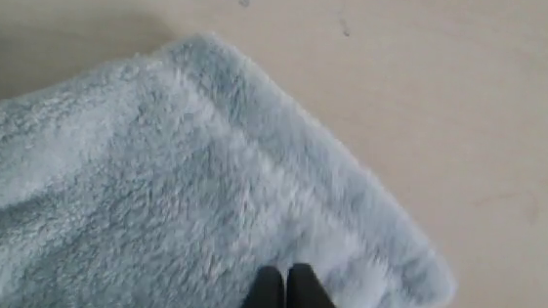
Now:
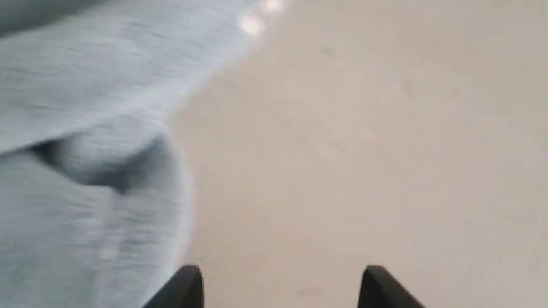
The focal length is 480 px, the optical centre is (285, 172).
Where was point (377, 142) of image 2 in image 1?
[326, 121]
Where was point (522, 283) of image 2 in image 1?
[505, 254]
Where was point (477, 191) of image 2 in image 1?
[444, 161]
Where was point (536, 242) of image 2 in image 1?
[517, 209]
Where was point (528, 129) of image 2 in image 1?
[497, 84]
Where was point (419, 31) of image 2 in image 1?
out of view
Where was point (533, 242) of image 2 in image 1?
[514, 208]
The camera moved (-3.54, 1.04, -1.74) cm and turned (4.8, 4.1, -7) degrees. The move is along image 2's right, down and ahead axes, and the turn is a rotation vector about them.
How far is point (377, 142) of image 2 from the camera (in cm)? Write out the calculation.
In image 1: (326, 121)
Lens distortion: small
Without the rotation = (326, 121) rotated by (-4.8, -4.1, 7) degrees = (295, 165)
Parallax in x = 295 - 377 = -82 px
Pixels from centre = 295 - 285 = 10 px
Depth = (focal length * move right - pixels from centre * move ahead) / parallax = (480 * (-3.54) - 10 * (-1.74)) / (-82) = (-1699.2 - (-17.4)) / (-82) = -1681.8 / (-82) = 20.5 cm
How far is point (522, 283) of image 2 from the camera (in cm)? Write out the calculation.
In image 1: (505, 254)
Lens distortion: small
Without the rotation = (505, 254) rotated by (-4.8, -4.1, 7) degrees = (455, 317)
Parallax in x = 455 - 522 = -67 px
Pixels from centre = 455 - 285 = 170 px
Depth = (focal length * move right - pixels from centre * move ahead) / parallax = (480 * (-3.54) - 170 * (-1.74)) / (-67) = (-1699.2 - (-295.8)) / (-67) = -1403.4 / (-67) = 20.9 cm
